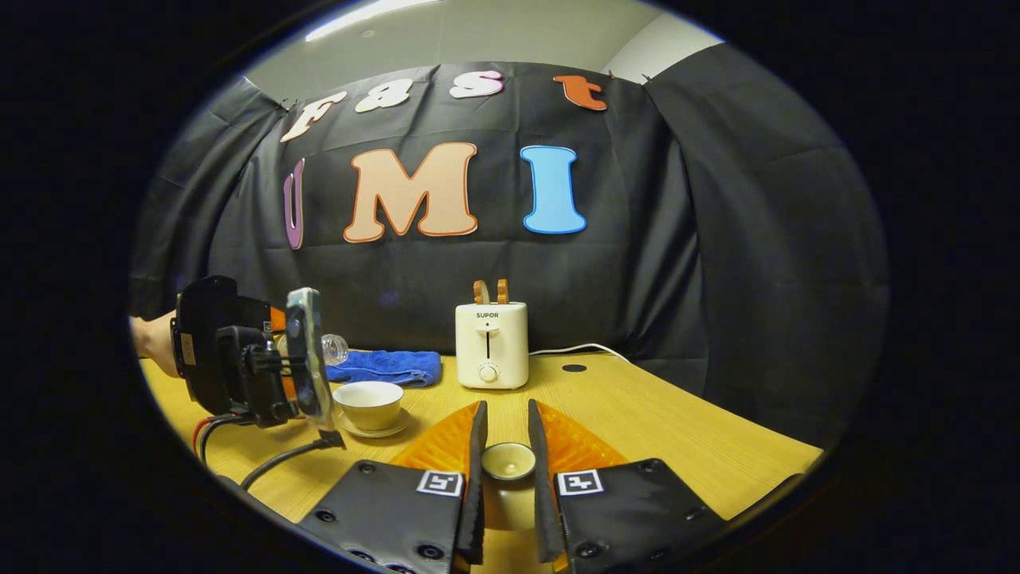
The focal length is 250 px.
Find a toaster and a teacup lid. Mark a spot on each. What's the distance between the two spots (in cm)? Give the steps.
Toaster: at (492, 344), depth: about 42.5 cm
Teacup lid: at (508, 460), depth: about 9.2 cm
Offset across the image: about 3.3 cm
Depth offset = 42.5 - 9.2 = 33.3 cm
Distance = sqrt(offset across the image^2 + depth offset^2) = sqrt(3.3^2 + 33.3^2) = 33.5 cm
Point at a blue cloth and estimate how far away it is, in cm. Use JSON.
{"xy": [386, 367], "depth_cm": 46.0}
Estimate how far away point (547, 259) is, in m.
0.65
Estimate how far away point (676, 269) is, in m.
0.60
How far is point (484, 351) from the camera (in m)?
0.43
